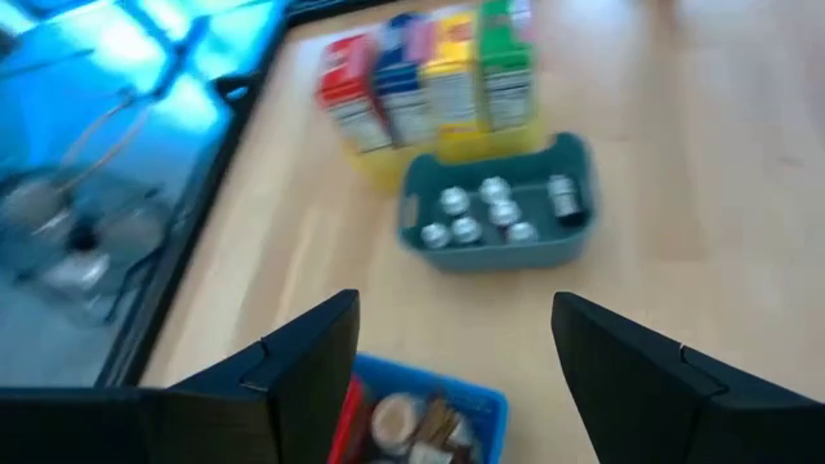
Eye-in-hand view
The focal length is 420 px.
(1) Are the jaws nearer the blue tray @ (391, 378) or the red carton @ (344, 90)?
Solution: the blue tray
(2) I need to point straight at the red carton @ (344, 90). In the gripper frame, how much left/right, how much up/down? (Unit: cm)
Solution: 7.2 cm left, 5.1 cm up
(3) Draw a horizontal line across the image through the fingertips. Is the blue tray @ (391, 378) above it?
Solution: no
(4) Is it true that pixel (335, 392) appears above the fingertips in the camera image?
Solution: no
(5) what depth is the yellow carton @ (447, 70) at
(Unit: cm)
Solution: approx. 31.8 cm
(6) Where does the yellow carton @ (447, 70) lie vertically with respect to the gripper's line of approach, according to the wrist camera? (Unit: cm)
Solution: 6.6 cm up
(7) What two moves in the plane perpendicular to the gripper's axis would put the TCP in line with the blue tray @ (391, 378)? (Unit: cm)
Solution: 2.9 cm left, 14.2 cm down
